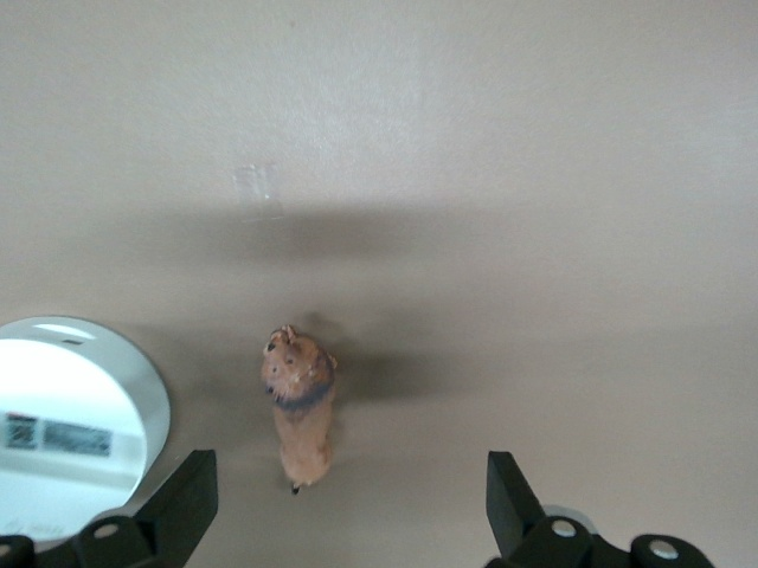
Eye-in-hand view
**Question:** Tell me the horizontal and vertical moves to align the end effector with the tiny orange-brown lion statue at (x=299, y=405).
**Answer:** left 28 mm / up 5 mm

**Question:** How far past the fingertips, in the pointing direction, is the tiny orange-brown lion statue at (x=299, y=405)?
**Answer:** 47 mm

